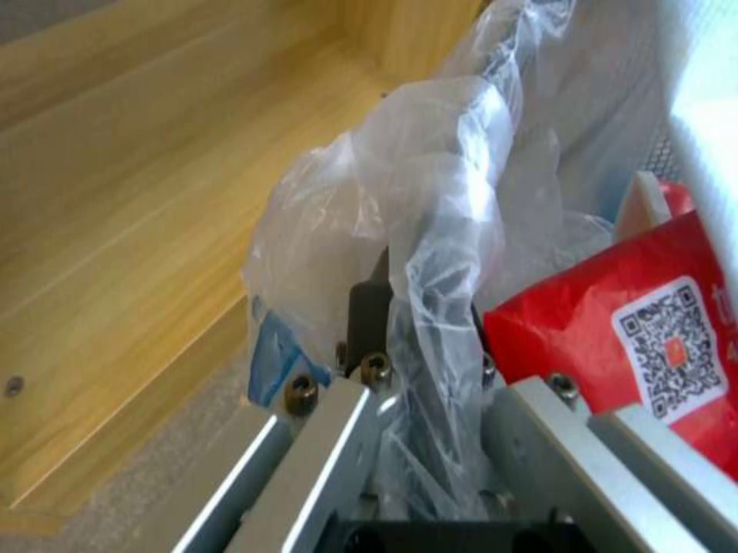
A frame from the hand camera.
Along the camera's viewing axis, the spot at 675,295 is 15.3 cm out.
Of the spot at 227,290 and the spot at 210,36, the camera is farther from the spot at 210,36.
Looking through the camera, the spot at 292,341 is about 14.6 cm away.
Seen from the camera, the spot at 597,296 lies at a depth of 15.5 cm.
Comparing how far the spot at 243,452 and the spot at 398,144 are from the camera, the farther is the spot at 398,144.
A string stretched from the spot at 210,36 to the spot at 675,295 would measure 58.2 cm.
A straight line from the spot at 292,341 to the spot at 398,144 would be 6.9 cm long.
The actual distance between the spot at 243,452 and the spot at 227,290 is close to 33.8 cm.
